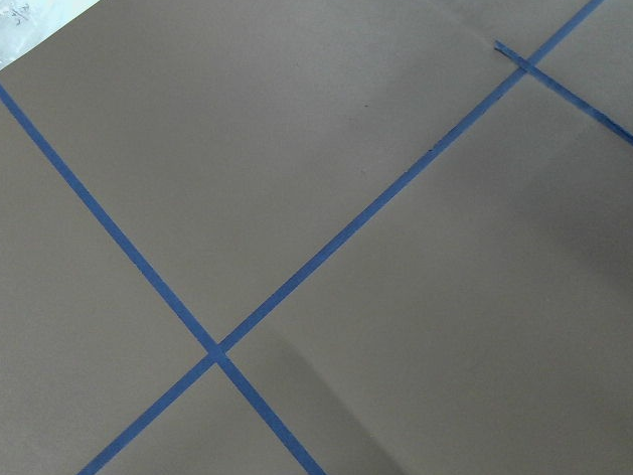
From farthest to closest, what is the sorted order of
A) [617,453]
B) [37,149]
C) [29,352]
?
[37,149] > [29,352] > [617,453]

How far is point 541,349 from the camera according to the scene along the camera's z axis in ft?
1.230

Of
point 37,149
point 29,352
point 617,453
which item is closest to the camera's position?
point 617,453

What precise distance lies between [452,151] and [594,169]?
0.413ft

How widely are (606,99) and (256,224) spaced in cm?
35.2

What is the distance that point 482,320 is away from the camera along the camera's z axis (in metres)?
0.385

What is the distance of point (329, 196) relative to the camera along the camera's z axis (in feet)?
1.415

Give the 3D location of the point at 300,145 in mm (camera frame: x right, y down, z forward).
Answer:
(-16, -89, 451)

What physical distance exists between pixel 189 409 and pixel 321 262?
16.2 centimetres

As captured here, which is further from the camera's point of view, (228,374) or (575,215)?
(575,215)

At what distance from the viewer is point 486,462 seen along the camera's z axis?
13.81 inches

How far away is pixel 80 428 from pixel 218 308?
14.5 cm

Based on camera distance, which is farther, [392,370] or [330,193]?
[330,193]

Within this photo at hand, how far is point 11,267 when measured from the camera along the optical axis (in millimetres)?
430

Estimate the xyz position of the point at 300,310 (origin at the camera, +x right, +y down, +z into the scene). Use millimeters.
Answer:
(-14, 62, 398)

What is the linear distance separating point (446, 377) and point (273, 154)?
0.828ft

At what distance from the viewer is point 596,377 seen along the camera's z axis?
36.5 centimetres

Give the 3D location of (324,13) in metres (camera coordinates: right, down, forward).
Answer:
(0.009, -0.239, 0.501)

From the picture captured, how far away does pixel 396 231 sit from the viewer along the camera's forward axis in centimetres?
41.6

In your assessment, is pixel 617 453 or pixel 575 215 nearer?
pixel 617 453

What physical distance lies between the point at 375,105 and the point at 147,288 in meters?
0.276

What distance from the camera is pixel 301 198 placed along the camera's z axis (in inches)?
17.04

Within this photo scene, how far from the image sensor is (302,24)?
0.499m
